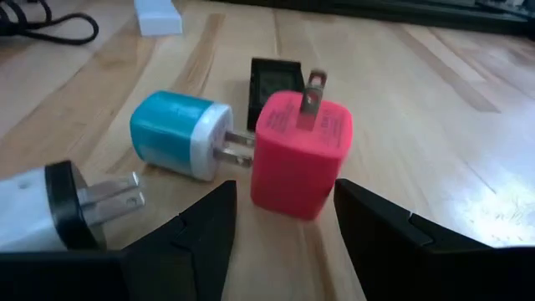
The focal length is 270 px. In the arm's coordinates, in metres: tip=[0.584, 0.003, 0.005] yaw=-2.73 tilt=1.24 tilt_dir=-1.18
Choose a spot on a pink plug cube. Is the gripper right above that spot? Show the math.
Pink plug cube: pixel (302, 155)
Where the gripper would land: (293, 194)
Gap right in the image ≈ -0.001 m
Gap up in the image ≈ -0.005 m, ignoring height (the point only appears above the landing spot because of the viewpoint)
Image right, in the arm's axes = (cos(yaw), sin(yaw)) = (cos(-2.73), sin(-2.73)) = (-0.916, -0.400)
Image up, in the arm's axes = (-sin(yaw), cos(yaw)) = (0.400, -0.916)
Move = gap right · image right + gap up · image up = -0.001 · (-0.916, -0.400) + (-0.005) · (0.400, -0.916) = (-0.001, 0.005) m
Goal = tip + move = (0.584, 0.003) + (-0.001, 0.005) = (0.583, 0.008) m
Length of the move = √((-0.001)² + 0.005²) = 0.005 m
Lined up (within 0.02 m)? 0.005 < 0.02, so yes
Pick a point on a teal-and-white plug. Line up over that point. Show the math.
Teal-and-white plug: pixel (180, 133)
Where the gripper would land: (293, 194)
Gap right in the image ≈ -0.046 m
Gap up in the image ≈ 0.012 m
Image right, in the arm's axes = (cos(yaw), sin(yaw)) = (cos(-2.73), sin(-2.73)) = (-0.916, -0.400)
Image up, in the arm's axes = (-sin(yaw), cos(yaw)) = (0.400, -0.916)
Move = gap right · image right + gap up · image up = -0.046 · (-0.916, -0.400) + 0.012 · (0.400, -0.916) = (0.047, 0.007) m
Goal = tip + move = (0.584, 0.003) + (0.047, 0.007) = (0.631, 0.010) m
Length of the move = √(0.047² + 0.007²) = 0.048 m
Lined up already (within 0.02 m)? 0.048 ≥ 0.02, so no
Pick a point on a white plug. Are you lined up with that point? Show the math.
White plug: pixel (50, 208)
Where the gripper would land: (293, 194)
Gap right in the image ≈ -0.070 m
Gap up in the image ≈ -0.027 m
Image right, in the arm's axes = (cos(yaw), sin(yaw)) = (cos(-2.73), sin(-2.73)) = (-0.916, -0.400)
Image up, in the arm's axes = (-sin(yaw), cos(yaw)) = (0.400, -0.916)
Move = gap right · image right + gap up · image up = -0.070 · (-0.916, -0.400) + (-0.027) · (0.400, -0.916) = (0.053, 0.053) m
Goal = tip + move = (0.584, 0.003) + (0.053, 0.053) = (0.637, 0.056) m
Length of the move = √(0.053² + 0.053²) = 0.075 m
Lined up (within 0.02 m)? 0.075 ≥ 0.02, so no
